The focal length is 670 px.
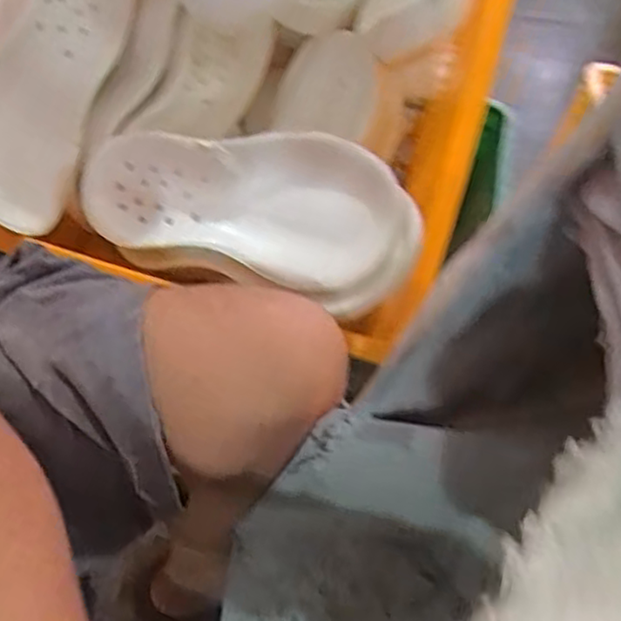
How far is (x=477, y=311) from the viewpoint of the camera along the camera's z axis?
318 mm

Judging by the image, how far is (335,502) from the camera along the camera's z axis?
0.517 meters

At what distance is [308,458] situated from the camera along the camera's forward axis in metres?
0.452

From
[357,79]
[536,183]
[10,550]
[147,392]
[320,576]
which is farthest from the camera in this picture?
[357,79]

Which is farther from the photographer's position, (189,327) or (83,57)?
(83,57)

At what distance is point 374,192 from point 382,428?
7.48 inches

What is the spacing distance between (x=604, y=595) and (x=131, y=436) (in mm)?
305

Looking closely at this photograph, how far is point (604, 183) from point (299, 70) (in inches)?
21.88

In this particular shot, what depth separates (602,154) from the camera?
0.194 m

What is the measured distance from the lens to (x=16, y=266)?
429mm

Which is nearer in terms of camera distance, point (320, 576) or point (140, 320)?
point (140, 320)

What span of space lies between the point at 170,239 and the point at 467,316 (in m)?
0.339

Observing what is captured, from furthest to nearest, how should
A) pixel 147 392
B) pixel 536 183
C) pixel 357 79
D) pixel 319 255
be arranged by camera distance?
1. pixel 357 79
2. pixel 319 255
3. pixel 147 392
4. pixel 536 183

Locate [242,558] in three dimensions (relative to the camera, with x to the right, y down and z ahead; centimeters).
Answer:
(-5.8, 20.8, 57.9)

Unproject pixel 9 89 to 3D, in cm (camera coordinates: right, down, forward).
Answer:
(-26.2, -19.2, 55.9)

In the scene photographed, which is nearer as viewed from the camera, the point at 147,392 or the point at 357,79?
the point at 147,392

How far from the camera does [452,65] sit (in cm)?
78.0

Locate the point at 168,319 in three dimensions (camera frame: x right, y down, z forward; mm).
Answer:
(-85, 5, 400)

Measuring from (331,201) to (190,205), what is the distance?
134 mm

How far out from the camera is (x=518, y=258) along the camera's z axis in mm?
278

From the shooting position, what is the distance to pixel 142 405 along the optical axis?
0.396 meters

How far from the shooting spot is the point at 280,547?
0.589 metres

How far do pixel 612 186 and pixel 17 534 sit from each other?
237mm
